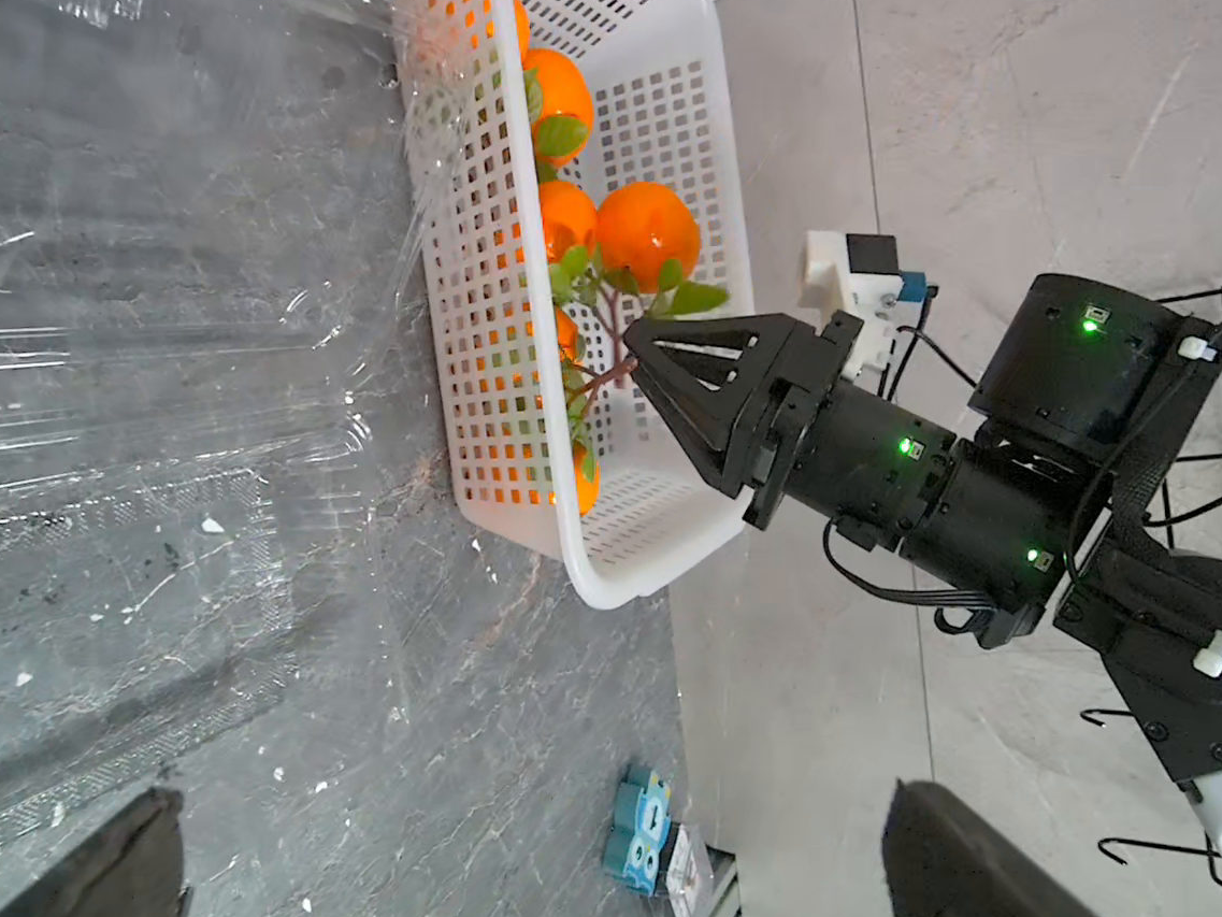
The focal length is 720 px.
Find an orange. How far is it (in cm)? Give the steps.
Location: (648, 230)
Edge pixels: (599, 256), (691, 215)
Apparent size = √((691 - 599)² + (256 - 215)²) = 101 px
Actual size ≈ 5.6 cm
Depth = focal length × actual size / apparent size = 720 × 5.6 / 101 = 39.9 cm
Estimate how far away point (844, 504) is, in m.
0.30
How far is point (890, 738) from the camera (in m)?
0.58
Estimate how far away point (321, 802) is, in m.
0.32
